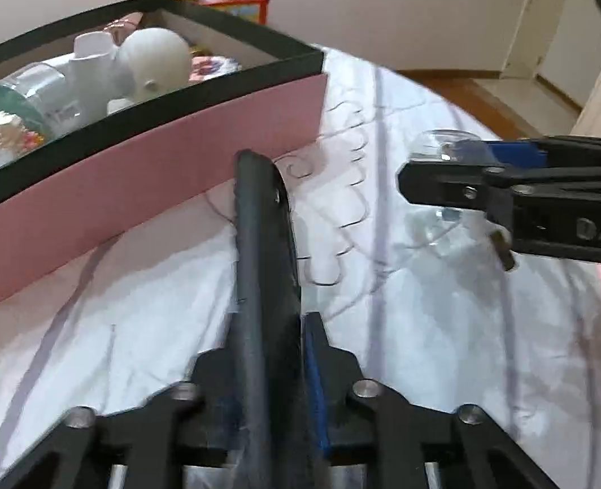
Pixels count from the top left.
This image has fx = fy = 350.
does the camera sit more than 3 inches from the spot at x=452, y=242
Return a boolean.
true
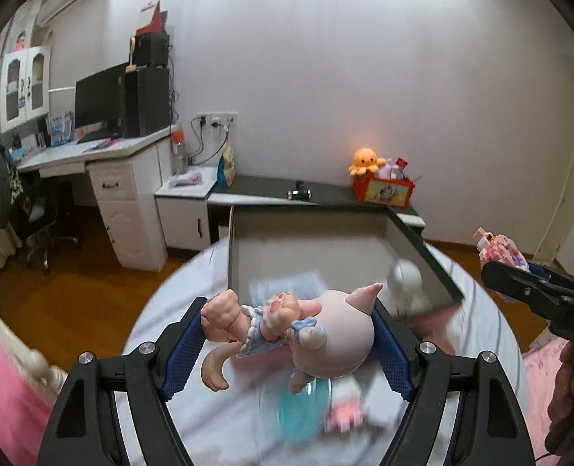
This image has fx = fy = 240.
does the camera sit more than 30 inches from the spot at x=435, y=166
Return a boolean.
true
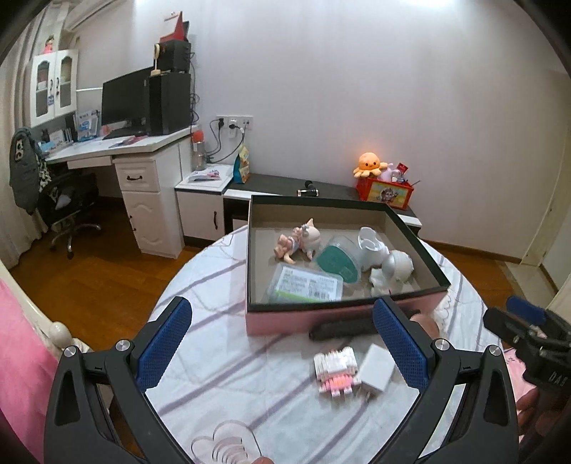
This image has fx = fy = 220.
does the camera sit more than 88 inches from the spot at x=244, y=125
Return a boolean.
false
